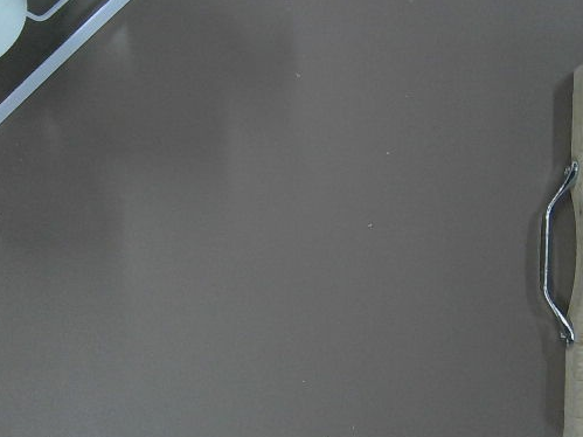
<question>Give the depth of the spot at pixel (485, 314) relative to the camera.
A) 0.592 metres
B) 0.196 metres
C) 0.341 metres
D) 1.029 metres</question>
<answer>C) 0.341 metres</answer>
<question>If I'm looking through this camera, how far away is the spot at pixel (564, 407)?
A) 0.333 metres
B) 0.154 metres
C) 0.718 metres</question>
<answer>A) 0.333 metres</answer>
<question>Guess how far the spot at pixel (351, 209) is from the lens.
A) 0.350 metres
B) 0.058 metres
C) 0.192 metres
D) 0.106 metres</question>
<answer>A) 0.350 metres</answer>
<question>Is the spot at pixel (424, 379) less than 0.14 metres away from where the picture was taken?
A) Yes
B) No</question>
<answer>B) No</answer>
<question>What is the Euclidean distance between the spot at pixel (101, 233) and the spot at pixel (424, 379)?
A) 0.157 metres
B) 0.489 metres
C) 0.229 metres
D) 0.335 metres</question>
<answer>C) 0.229 metres</answer>
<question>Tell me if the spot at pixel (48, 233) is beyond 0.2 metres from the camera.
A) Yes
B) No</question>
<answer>A) Yes</answer>
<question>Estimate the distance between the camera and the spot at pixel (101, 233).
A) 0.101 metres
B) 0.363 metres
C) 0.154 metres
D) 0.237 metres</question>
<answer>B) 0.363 metres</answer>
